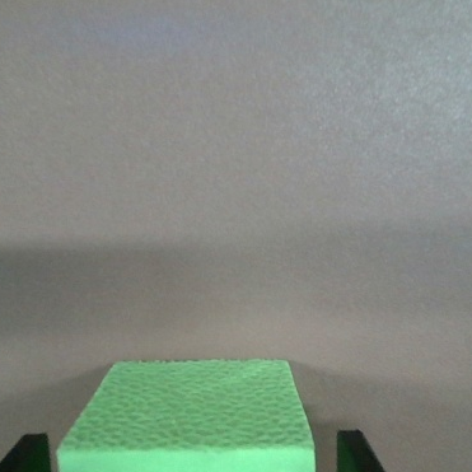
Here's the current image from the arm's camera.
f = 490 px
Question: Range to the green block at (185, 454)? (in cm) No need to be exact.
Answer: 11cm.

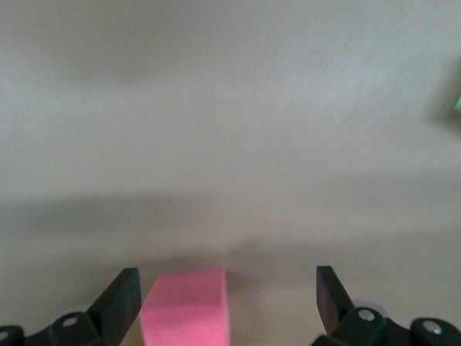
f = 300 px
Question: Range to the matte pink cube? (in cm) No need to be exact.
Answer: 21cm.

